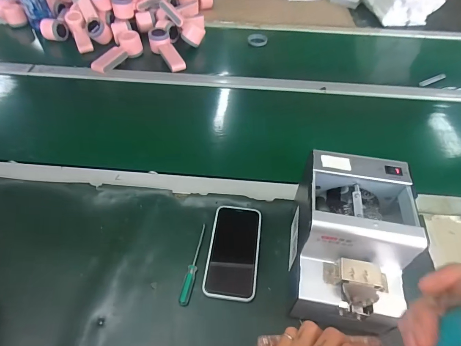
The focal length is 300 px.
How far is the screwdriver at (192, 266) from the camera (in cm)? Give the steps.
Opposite edges: (205, 223), (182, 306)
Real size across the view: about 12.8 cm
Size in the image = sqrt((205 - 182)^2 + (306 - 223)^2) = 86 px
Depth = focal length * real size / size in the image = 300 * 12.8 / 86 = 44.7 cm
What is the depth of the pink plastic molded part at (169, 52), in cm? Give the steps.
Opposite edges: (152, 28), (176, 72)
Real size across the view: about 13.8 cm
Size in the image = sqrt((176 - 152)^2 + (72 - 28)^2) = 50 px
Depth = focal length * real size / size in the image = 300 * 13.8 / 50 = 82.8 cm
